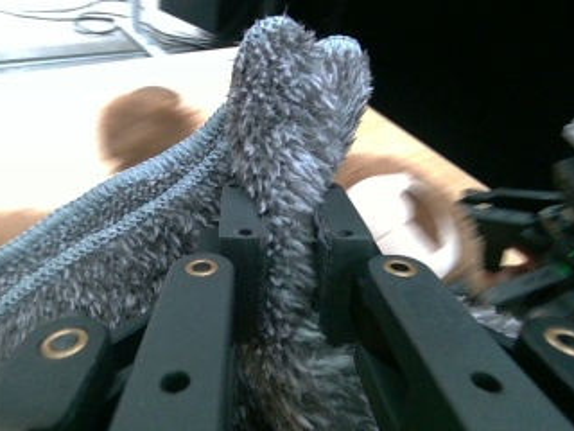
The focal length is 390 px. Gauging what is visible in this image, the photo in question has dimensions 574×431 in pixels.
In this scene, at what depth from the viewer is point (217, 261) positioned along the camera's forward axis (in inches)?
3.04

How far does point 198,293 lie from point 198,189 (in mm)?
54

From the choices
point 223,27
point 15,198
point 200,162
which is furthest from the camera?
point 223,27

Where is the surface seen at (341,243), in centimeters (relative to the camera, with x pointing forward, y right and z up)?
(8.4, 1.1, -0.6)

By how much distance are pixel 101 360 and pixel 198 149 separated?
0.082 meters

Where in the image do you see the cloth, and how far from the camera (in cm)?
(296,99), 10.3 cm

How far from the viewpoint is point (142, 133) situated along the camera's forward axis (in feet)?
1.179

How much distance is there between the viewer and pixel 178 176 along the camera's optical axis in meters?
0.121

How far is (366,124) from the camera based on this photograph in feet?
1.596

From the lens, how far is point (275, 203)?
3.75 inches

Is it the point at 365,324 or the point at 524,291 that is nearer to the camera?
the point at 365,324

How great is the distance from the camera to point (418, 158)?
46.2 centimetres

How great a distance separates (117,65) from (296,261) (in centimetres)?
43.5

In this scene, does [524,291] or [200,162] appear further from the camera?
[524,291]

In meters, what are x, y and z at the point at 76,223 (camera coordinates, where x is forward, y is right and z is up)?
(0.113, -0.064, -0.002)

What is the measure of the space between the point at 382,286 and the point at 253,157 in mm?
47

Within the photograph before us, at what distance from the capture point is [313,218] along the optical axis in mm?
96

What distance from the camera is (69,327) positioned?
60 mm
